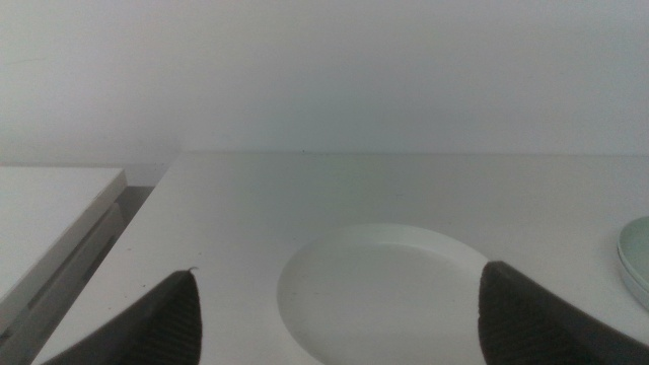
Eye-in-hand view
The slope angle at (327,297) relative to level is 0 deg.
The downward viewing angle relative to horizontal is 27 deg.
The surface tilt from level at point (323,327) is 0 deg.
